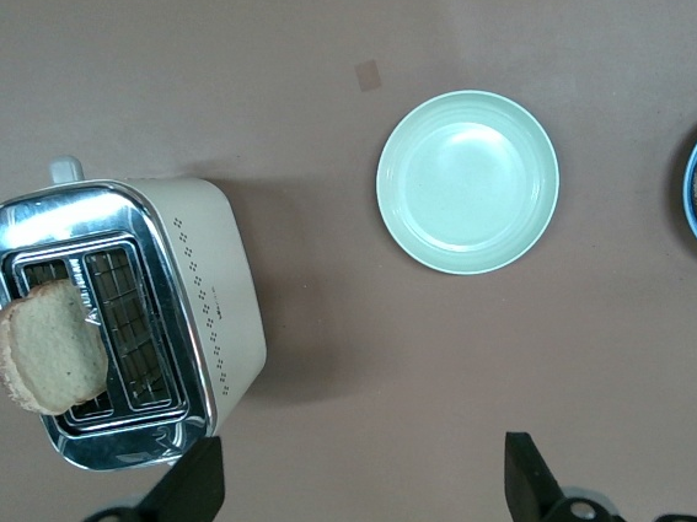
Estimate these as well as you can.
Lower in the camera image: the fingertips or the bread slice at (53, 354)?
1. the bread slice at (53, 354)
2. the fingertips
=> 2. the fingertips
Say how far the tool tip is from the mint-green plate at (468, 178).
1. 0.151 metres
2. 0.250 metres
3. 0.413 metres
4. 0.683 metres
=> 3. 0.413 metres
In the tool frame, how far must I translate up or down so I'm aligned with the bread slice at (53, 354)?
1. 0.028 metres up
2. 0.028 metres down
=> 2. 0.028 metres down
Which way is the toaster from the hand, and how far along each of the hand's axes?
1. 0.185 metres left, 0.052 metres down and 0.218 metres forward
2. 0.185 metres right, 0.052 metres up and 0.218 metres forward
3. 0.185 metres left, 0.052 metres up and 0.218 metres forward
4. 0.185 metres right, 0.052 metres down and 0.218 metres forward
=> 3. 0.185 metres left, 0.052 metres up and 0.218 metres forward
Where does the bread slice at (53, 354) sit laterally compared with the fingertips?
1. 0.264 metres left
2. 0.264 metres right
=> 1. 0.264 metres left
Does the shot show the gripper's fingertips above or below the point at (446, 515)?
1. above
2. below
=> 1. above
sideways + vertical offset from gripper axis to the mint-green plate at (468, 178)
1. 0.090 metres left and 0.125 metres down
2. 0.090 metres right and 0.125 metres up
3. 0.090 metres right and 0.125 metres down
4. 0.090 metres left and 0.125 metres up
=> 2. 0.090 metres right and 0.125 metres up
